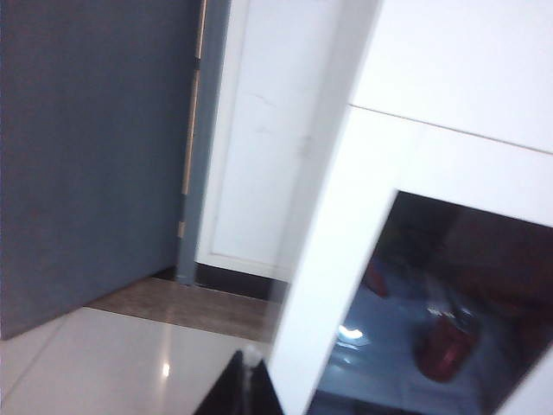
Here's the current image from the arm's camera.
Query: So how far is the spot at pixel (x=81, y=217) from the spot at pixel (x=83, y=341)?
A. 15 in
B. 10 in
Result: A
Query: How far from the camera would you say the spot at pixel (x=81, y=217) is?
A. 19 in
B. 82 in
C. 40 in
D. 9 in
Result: C
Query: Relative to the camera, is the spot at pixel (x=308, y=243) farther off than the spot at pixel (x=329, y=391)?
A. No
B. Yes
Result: A
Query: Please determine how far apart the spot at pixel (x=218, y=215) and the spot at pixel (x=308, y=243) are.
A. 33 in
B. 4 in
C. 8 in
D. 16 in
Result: A
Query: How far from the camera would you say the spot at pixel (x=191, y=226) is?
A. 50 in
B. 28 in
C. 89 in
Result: A
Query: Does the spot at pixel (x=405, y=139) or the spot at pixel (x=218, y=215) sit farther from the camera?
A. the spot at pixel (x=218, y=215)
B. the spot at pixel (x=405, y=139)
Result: A
